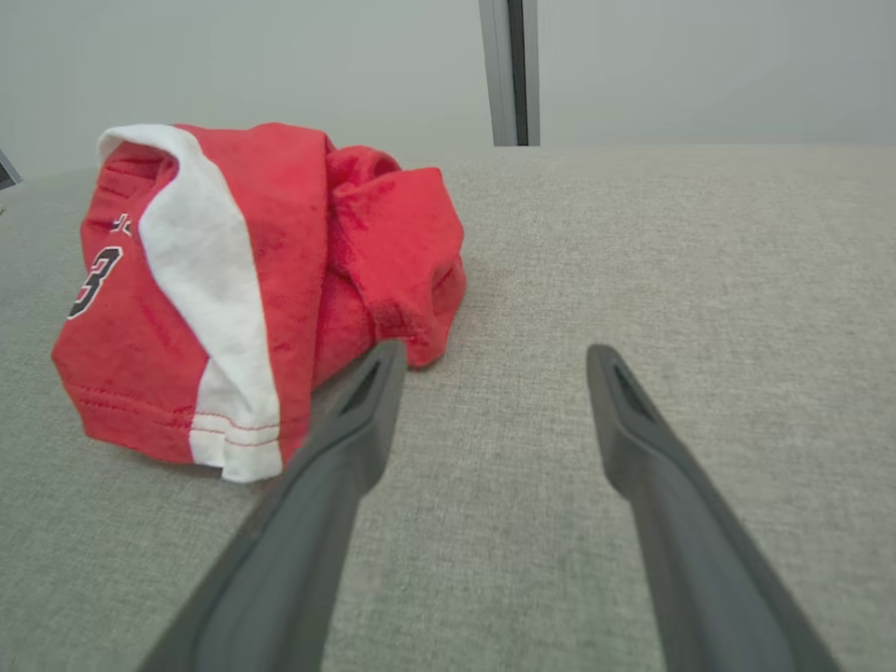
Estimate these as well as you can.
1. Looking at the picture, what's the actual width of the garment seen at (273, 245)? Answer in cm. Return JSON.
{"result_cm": 13.7}
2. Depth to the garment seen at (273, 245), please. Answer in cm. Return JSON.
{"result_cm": 15.5}
